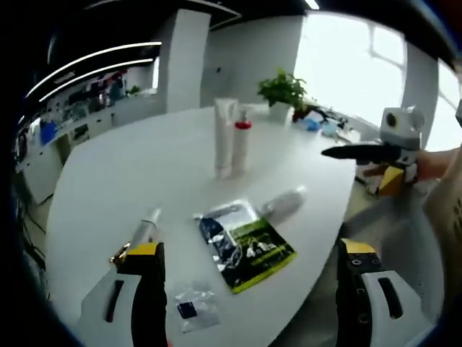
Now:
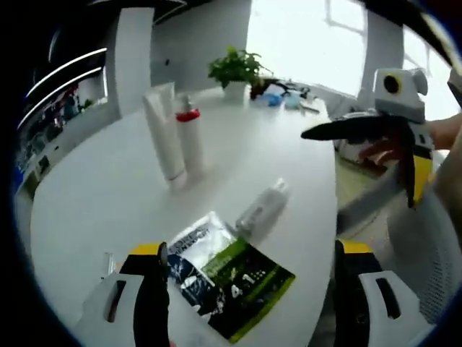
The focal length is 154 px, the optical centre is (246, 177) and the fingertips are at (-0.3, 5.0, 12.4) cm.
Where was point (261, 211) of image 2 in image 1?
[283, 203]
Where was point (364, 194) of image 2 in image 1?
[366, 209]
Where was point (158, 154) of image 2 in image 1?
[216, 147]
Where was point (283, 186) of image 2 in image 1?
[303, 191]
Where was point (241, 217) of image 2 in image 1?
[267, 203]
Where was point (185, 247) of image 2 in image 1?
[220, 215]
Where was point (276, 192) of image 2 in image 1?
[297, 193]
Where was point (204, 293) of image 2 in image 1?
[225, 249]
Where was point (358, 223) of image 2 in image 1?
[358, 231]
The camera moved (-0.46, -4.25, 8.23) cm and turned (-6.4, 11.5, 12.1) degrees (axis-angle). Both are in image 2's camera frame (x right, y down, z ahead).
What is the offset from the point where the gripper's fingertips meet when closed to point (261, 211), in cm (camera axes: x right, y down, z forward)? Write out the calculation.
Match in image 1: (283, 203)
Lens distortion: small
Corrected for the turn = (283, 203) rotated by (6.4, -11.5, -12.1) degrees = (254, 180)
Shift in y = 180 - 211 = -31 px
Pixels from centre = 180 - 177 = 3 px
Depth = (focal length * move down - pixels from centre * move ahead) / shift = (154 * (-4.25) - 3 * 8.23) / (-31) = (-654.5 - 24.69) / (-31) = -679.19 / (-31) = 21.9 cm
Right of the camera = (x - centre x) * depth / focal length = (261 - 246) * 21.9 / 154 = 2.1 cm
Down from the camera = (y - centre y) * depth / focal length = (211 - 177) * 21.9 / 154 = 4.8 cm
From the fingertips = (right, down, depth) - fingertips = (2.1, 4.8, 21.9) - (-0.3, 5.0, 12.4) = (2.4, -0.2, 9.5) cm
If I closed now, would that point be between the fingertips? no
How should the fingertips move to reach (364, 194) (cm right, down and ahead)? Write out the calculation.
Match in image 1: (366, 209)
Lens distortion: too large to triangulate
Estimated depth: about 21.2 cm
Right of the camera: about 20.8 cm
Down from the camera: about 2.9 cm
From the fingertips = (right, down, depth) - fingertips = (20.8, 2.9, 21.2) - (-0.3, 5.0, 12.4) = (21.1, -2.1, 8.8) cm
If I closed now, would that point be between the fingertips? no
